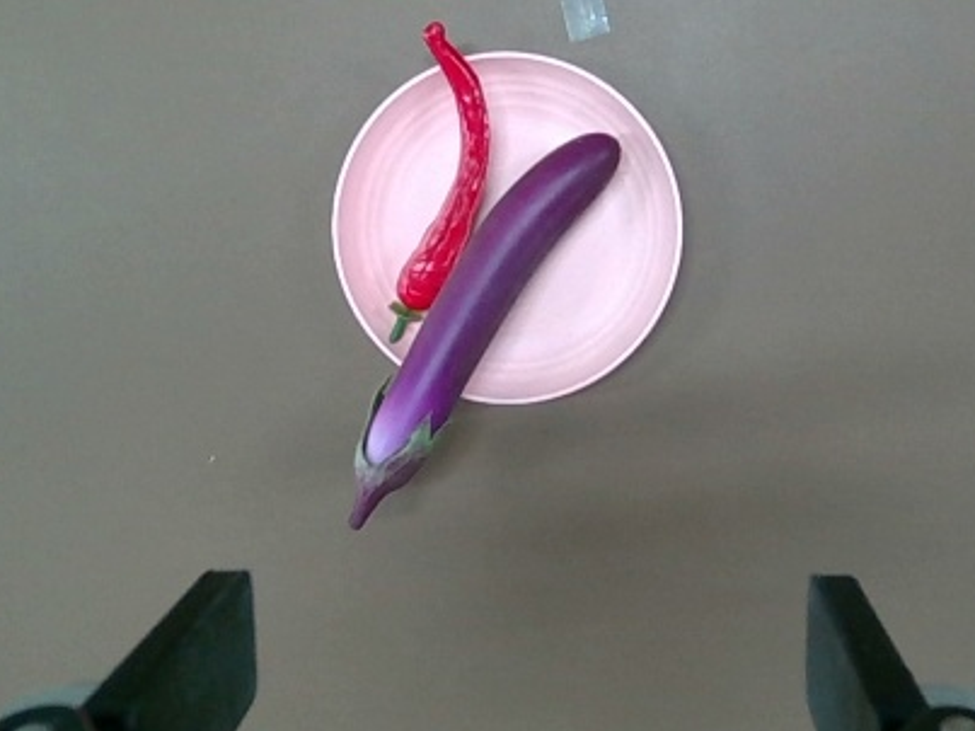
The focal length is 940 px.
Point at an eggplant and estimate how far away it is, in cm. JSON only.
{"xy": [555, 192], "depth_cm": 50.8}
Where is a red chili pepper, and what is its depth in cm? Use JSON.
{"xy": [422, 279], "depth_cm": 52.8}
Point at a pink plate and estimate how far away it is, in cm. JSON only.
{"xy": [589, 308], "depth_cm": 53.6}
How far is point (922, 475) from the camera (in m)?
0.54
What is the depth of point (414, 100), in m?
0.53
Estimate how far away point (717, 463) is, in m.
0.55
